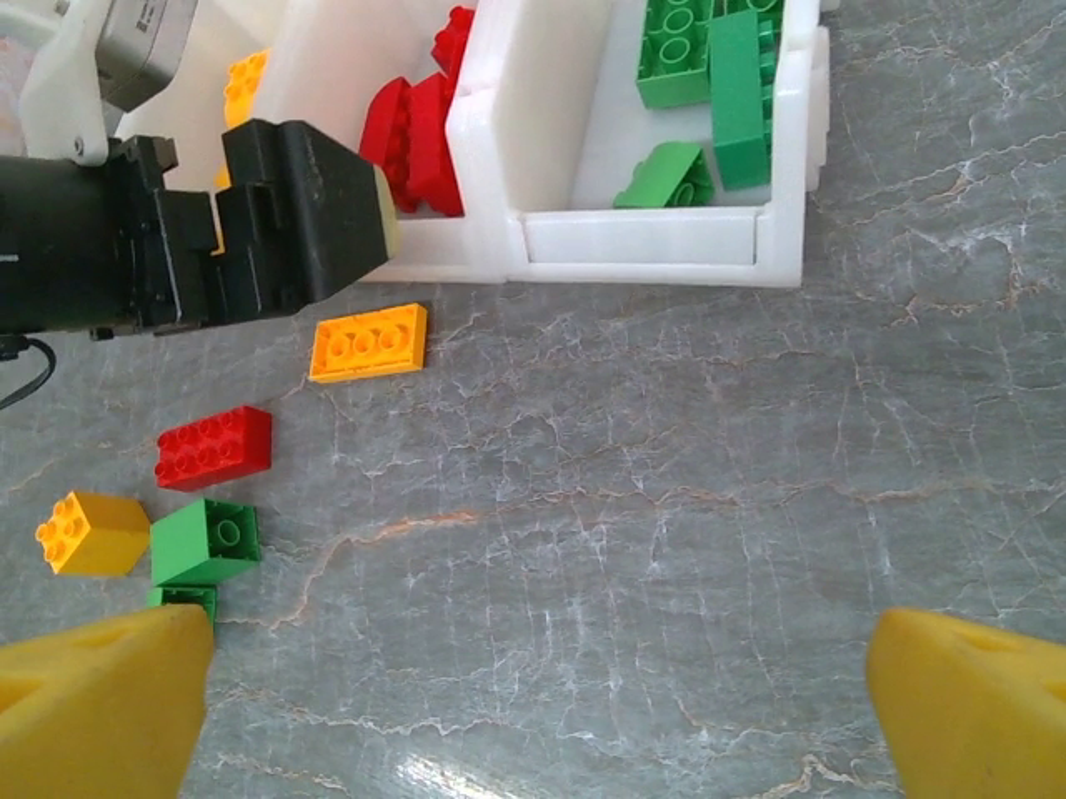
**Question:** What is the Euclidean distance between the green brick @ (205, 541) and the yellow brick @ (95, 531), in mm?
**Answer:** 81

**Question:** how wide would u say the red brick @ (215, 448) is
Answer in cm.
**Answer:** 3.6

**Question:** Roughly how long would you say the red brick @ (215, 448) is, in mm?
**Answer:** 68

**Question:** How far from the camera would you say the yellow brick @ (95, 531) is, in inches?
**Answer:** 13.3

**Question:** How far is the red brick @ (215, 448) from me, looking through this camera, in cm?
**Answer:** 34.0

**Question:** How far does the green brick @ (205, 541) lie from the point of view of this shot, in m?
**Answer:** 0.306

